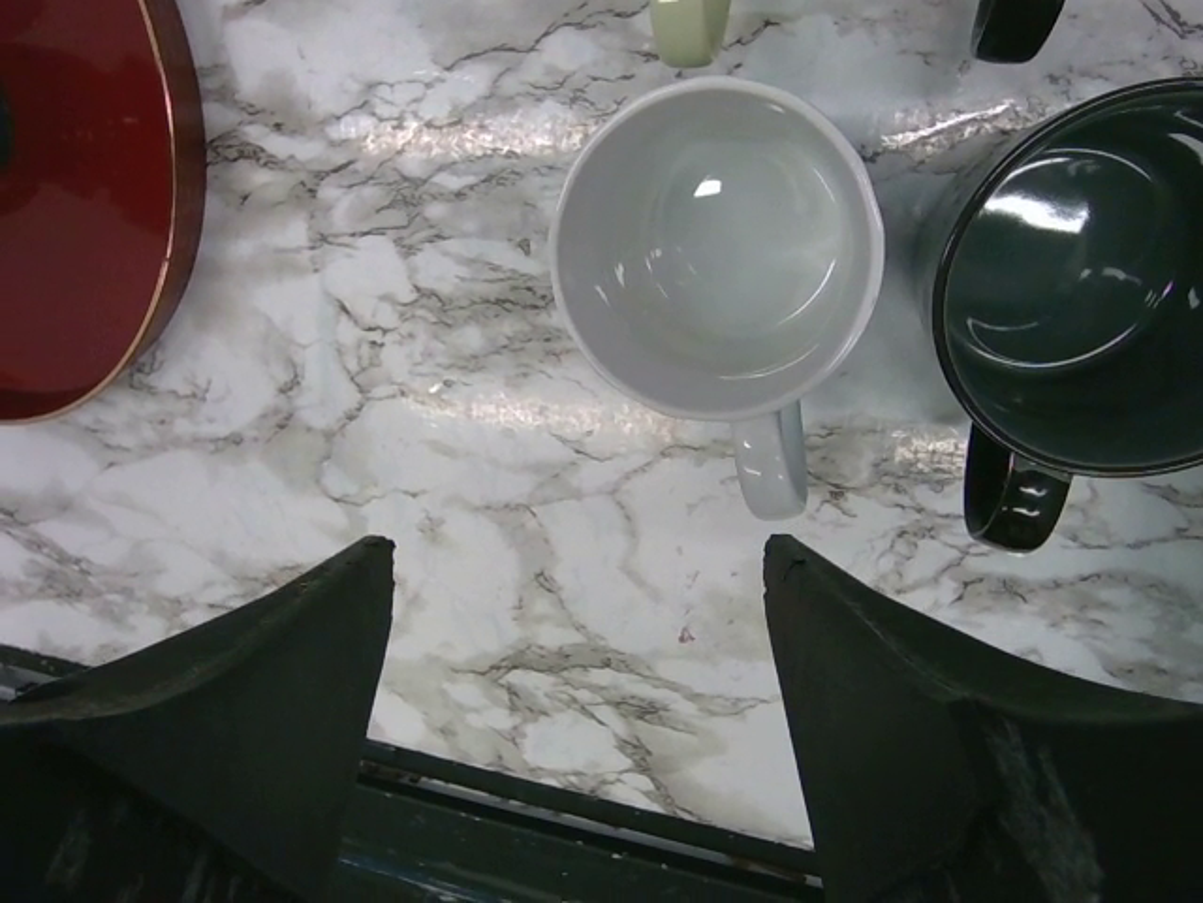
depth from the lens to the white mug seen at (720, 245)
10.8 in
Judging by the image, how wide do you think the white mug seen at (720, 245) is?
3.4 in
